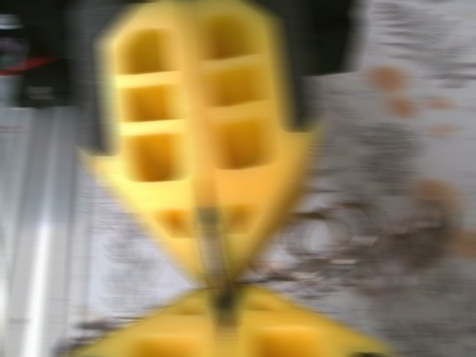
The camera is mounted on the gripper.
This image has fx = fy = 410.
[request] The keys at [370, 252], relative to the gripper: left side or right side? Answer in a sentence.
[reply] The answer is right.
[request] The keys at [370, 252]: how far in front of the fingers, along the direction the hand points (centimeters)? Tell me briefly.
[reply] The keys at [370, 252]: 19.7cm.
